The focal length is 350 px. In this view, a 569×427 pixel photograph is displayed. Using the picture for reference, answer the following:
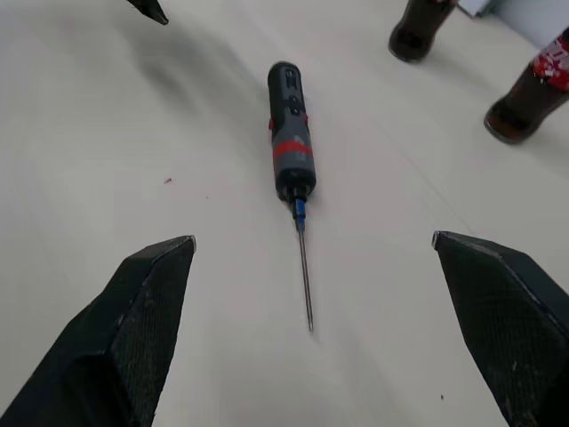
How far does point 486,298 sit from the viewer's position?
0.252ft

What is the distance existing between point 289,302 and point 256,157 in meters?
0.13

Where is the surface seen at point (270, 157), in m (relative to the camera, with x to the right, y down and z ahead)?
(-0.009, -0.051, 0.316)

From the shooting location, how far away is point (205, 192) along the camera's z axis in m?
0.28

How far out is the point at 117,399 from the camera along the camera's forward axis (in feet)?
0.20

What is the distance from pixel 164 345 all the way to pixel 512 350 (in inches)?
2.83

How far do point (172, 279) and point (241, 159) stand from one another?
0.23m

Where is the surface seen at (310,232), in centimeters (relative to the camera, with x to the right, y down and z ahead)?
(2.4, 1.5, 28.2)

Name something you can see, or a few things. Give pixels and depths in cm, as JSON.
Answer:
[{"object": "screwdriver", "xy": [290, 133], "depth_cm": 29.1}]

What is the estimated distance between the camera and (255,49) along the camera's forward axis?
0.39 m

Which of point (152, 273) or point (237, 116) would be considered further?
point (237, 116)

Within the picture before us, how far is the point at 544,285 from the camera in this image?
0.216 ft

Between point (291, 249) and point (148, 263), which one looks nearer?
point (148, 263)

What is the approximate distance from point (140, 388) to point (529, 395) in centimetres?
7.2

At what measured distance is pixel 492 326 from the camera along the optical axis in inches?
2.94

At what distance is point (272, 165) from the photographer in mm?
313

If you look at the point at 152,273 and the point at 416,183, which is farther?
the point at 416,183

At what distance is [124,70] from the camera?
0.33m
